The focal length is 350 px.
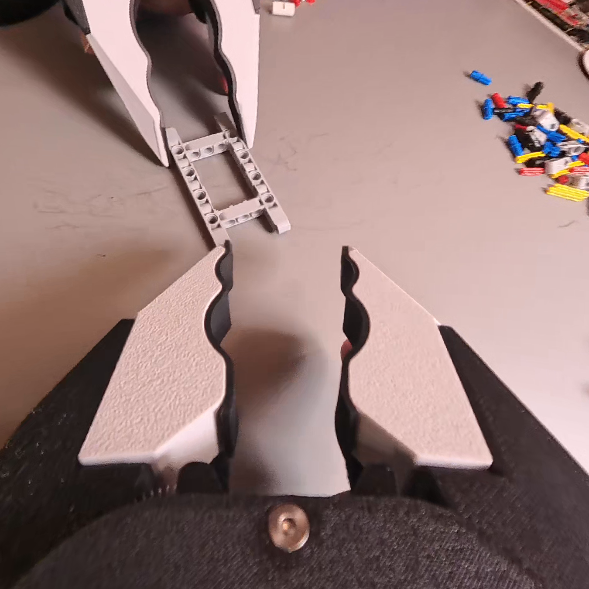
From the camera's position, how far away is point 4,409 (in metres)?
0.14

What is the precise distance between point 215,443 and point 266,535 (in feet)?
0.09

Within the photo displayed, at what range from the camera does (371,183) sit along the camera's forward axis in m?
0.21

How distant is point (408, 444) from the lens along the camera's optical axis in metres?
0.07

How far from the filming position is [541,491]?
60 millimetres

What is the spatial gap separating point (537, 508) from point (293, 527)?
3.9 cm

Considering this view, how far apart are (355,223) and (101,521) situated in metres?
0.18

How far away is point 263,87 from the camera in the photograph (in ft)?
0.75

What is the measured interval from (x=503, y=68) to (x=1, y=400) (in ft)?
1.28

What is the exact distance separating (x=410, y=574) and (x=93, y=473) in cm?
5.1

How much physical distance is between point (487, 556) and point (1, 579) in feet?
0.21

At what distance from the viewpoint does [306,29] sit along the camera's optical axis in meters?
0.26

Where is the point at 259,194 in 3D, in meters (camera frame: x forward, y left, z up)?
(0.190, 0.019, 0.055)

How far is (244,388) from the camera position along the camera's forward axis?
0.16 meters

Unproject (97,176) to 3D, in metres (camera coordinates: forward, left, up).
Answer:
(0.187, 0.107, 0.065)

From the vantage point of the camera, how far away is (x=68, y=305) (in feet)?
0.53

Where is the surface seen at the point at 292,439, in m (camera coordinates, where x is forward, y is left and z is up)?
(0.156, 0.001, -0.062)

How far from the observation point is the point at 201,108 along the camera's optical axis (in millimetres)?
215
